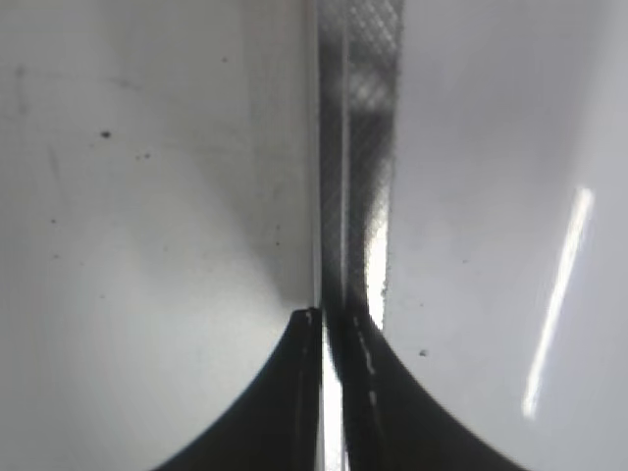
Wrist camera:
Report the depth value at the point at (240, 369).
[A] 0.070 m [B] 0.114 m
B
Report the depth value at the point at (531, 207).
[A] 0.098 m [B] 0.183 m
A
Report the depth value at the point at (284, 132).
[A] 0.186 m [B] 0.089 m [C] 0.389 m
B
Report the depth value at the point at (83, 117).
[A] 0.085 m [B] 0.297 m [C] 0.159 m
A
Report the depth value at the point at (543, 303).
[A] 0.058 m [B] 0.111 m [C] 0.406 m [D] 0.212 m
B
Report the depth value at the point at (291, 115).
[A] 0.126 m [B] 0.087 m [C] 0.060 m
B
